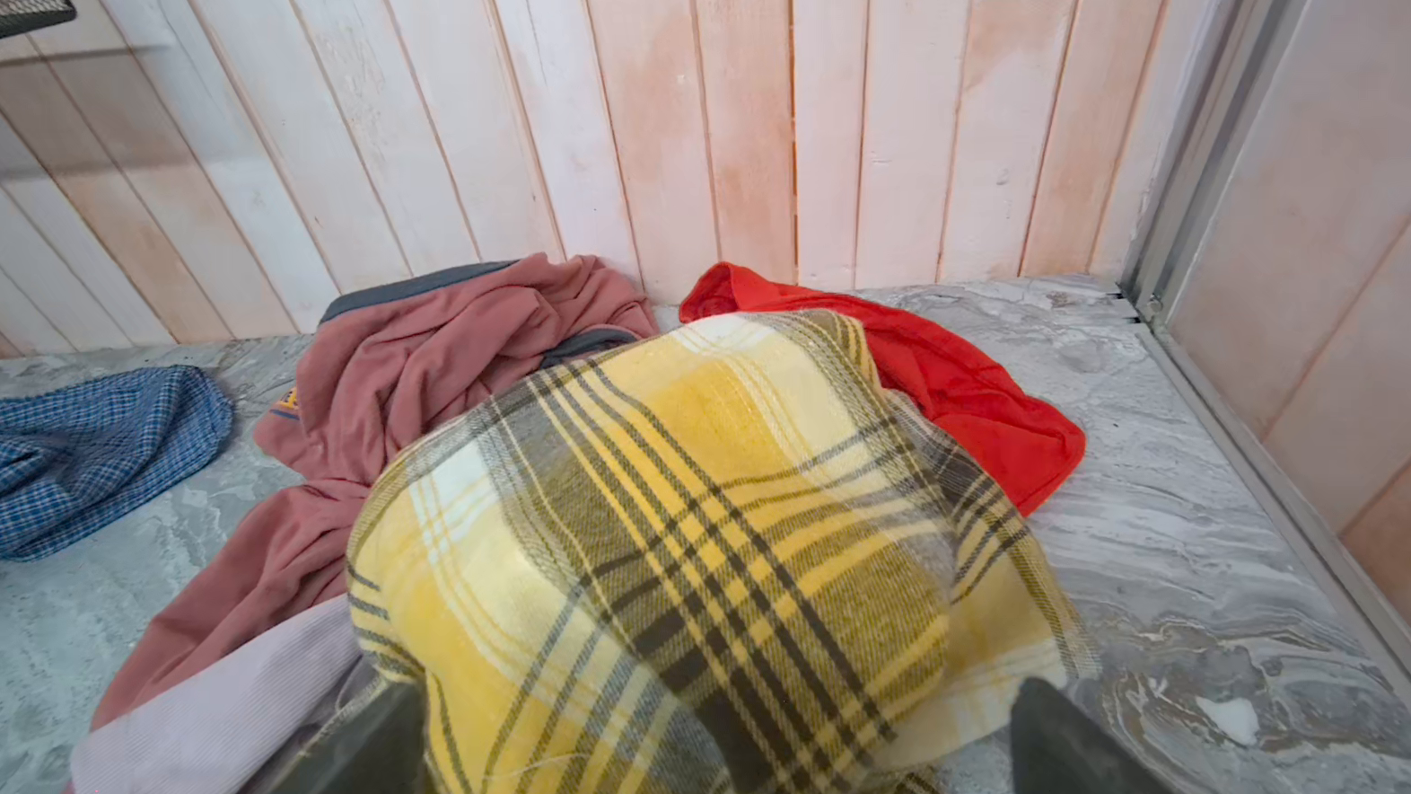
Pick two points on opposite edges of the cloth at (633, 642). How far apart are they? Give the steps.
Actual span ≈ 25.2 cm
Edges: (384, 679), (1053, 580)
Apparent span = √((1053 − 384)² + (679 − 580)²) = 676 px
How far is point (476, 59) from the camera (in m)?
0.429
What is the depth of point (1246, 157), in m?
0.389
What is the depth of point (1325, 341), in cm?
34.5
